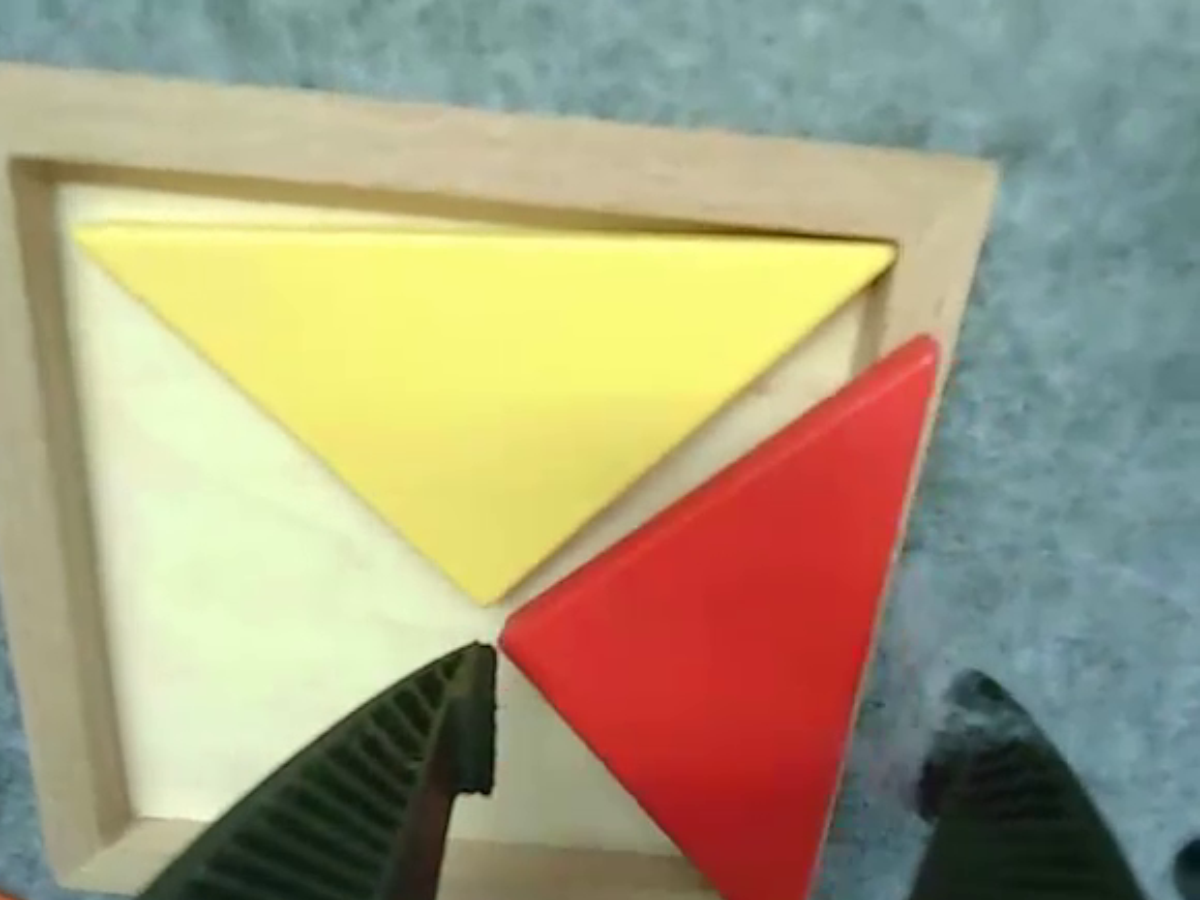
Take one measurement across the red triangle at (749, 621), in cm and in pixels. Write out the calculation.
Actual size ≈ 4.0 cm
Edge pixels: (567, 578), (867, 650)
Size in the image = √((867 − 567)² + (650 − 578)²) = 309 px
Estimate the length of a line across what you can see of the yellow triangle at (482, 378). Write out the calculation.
Actual size ≈ 4.8 cm
Edge pixels: (478, 600), (485, 234)
Size in the image = √((485 − 478)² + (600 − 234)²) = 366 px
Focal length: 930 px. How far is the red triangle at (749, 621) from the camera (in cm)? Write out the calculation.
Depth = focal length × actual size / size in the image = 930 × 4.0 / 309 = 12.0 cm
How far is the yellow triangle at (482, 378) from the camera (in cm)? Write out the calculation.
Depth = focal length × actual size / size in the image = 930 × 4.8 / 366 = 12.2 cm
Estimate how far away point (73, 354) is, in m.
0.122
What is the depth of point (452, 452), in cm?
11.9
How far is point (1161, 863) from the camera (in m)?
0.155
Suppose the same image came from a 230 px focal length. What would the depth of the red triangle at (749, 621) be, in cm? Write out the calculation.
Depth = focal length × actual size / size in the image = 230 × 4.0 / 309 = 3.0 cm
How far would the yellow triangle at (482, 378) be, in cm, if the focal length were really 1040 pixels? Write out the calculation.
Depth = focal length × actual size / size in the image = 1040 × 4.8 / 366 = 13.6 cm
